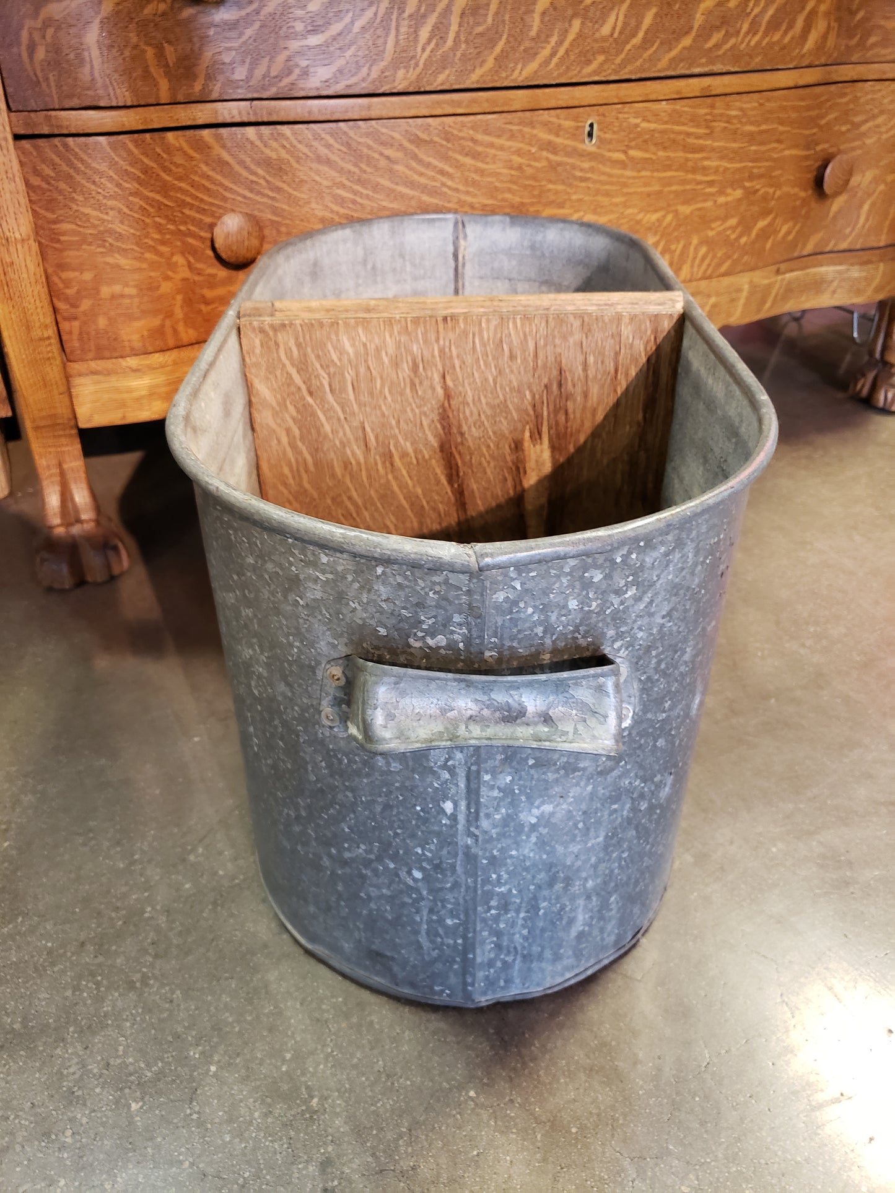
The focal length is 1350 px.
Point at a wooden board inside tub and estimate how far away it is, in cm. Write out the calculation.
Position in the image: (466, 409)
Edge pixels: (251, 409), (669, 409)
Size in the image = 669 - 251 = 418 px
Actual size ≈ 33.5 cm
Distance from the camera = focal length * actual size / size in the image = 1350 * 33.5 / 418 = 108.2 cm
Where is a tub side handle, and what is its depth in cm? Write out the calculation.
Position in the image: (476, 706)
Edge pixels: (321, 702), (629, 711)
Size in the image = sqrt((629 - 321)^2 + (711 - 702)^2) = 308 px
Actual size ≈ 17.3 cm
Distance from the camera = focal length * actual size / size in the image = 1350 * 17.3 / 308 = 75.8 cm
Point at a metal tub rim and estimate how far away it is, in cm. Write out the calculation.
Position in the image: (438, 546)
Edge pixels: (180, 460), (772, 437)
Size in the image = sqrt((772 - 180)^2 + (460 - 437)^2) = 592 px
Actual size ≈ 32.7 cm
Distance from the camera = focal length * actual size / size in the image = 1350 * 32.7 / 592 = 74.6 cm
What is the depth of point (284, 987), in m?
0.99
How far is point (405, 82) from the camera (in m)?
1.23
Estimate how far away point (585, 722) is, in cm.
76.2
